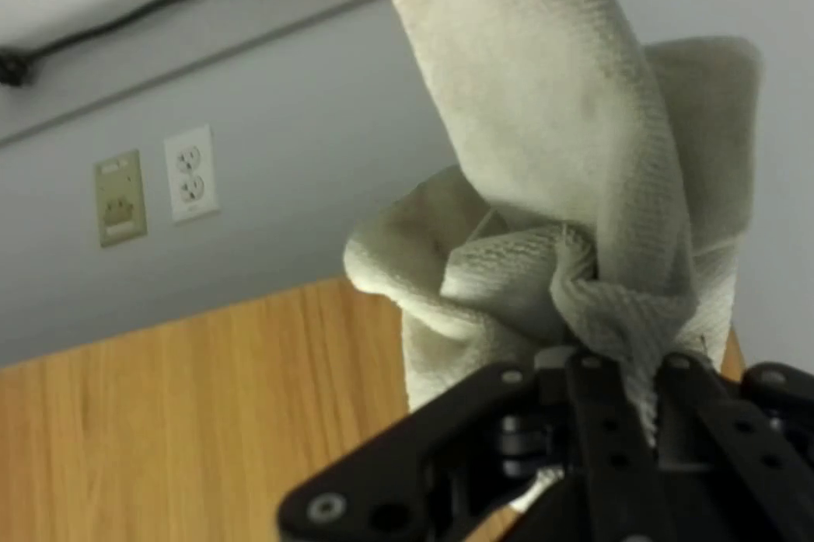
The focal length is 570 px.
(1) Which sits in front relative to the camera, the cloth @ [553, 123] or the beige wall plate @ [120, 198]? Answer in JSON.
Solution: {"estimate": "cloth"}
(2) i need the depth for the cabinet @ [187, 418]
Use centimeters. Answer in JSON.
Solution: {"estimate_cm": 23.1}
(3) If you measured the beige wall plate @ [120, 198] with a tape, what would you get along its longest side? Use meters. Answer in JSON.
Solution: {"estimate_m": 0.118}
